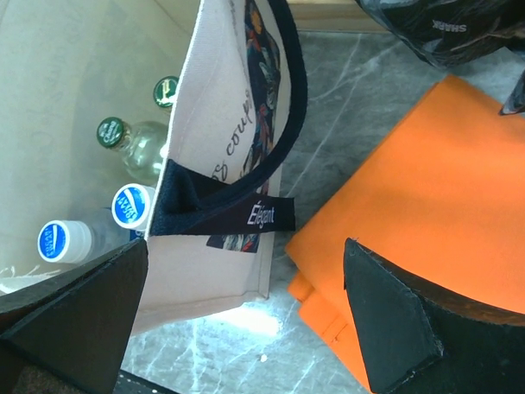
[request] How far is the canvas bag at [61, 65] from the end of the gripper fingers?
[reply] Approx. 0.255 m
[request] What's the distance from my viewpoint to the green-capped bottle at [165, 90]?
[reply] Approx. 0.248 m
[request] How far apart are the jaw tips and the orange cloth at [433, 200]?
[reply] Approx. 0.244 m
